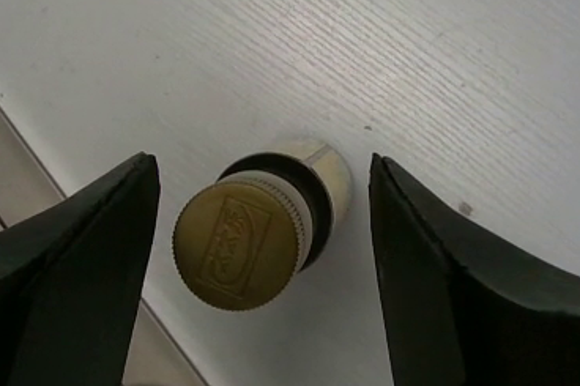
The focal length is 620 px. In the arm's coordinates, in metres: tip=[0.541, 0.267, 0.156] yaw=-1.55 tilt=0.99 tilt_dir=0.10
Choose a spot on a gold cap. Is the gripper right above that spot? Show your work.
Gold cap: pixel (237, 233)
Spot straight below the gripper: (262, 171)
Gap right in the picture ≈ -0.003 m
Gap up in the picture ≈ -0.013 m
Picture right, in the arm's axes = (cos(yaw), sin(yaw)) = (cos(-1.55), sin(-1.55)) = (0.021, -1.000)
Picture up, in the arm's axes = (-sin(yaw), cos(yaw)) = (1.000, 0.021)
Move = gap right × picture right + gap up × picture up = -0.003 × (0.021, -1.000) + (-0.013) × (1.000, 0.021) = (-0.013, 0.003) m
Target = tip + move = (0.541, 0.267) + (-0.013, 0.003) = (0.528, 0.270) m
Length of the move = √((-0.013)² + 0.003²) = 0.013 m
Lined up (within 0.02 m)? 0.013 < 0.02, so yes
